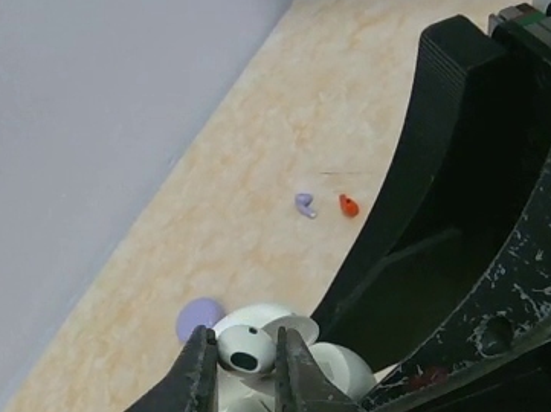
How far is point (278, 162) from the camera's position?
2.165 ft

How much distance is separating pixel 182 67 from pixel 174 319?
334 millimetres

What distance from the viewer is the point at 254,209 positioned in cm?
63.3

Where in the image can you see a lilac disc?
[202, 315]

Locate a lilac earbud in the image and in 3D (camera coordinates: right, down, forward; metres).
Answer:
(304,203), at (0.028, -0.001, 0.592)

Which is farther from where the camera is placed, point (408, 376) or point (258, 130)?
point (258, 130)

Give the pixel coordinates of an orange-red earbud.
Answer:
[347, 203]

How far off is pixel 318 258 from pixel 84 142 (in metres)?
0.319

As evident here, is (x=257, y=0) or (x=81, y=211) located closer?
(x=81, y=211)

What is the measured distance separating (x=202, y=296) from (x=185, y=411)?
50.8 cm

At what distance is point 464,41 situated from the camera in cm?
13.3

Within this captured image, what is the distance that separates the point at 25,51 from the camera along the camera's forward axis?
2.047ft

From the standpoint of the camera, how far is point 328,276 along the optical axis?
20.65 inches

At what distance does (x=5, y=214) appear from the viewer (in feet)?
2.083

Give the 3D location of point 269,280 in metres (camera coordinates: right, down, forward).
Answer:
(-0.006, 0.070, 0.558)

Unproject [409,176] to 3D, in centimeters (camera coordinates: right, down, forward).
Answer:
(3.3, -0.7, 15.1)

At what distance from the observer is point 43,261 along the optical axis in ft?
2.209

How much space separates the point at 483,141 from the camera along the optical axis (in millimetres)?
140

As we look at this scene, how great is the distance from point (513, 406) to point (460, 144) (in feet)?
0.219

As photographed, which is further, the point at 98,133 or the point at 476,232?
the point at 98,133

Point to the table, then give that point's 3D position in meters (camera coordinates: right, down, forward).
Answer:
[255, 130], at (-0.024, -0.088, 0.721)
